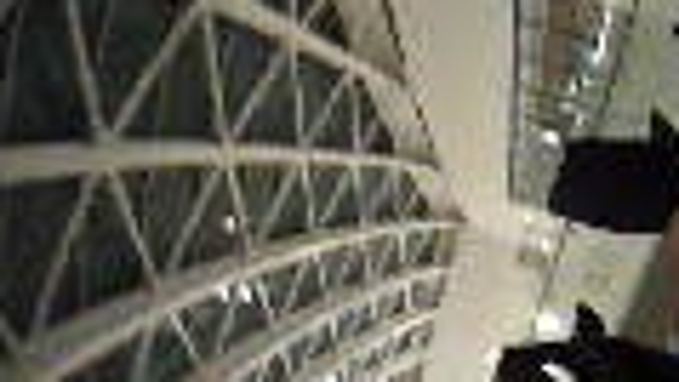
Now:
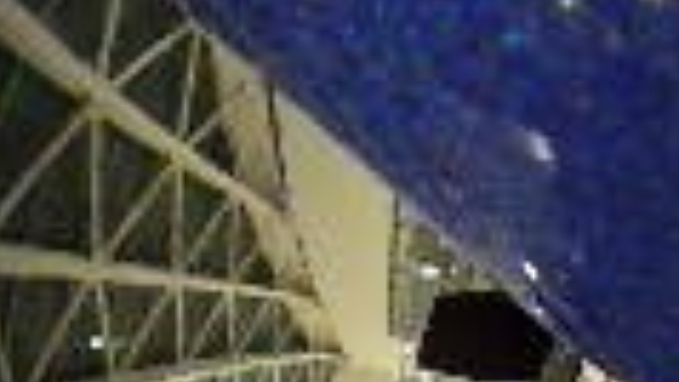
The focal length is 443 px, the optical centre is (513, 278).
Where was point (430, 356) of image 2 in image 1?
[560, 202]
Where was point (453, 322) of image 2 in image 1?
[584, 169]
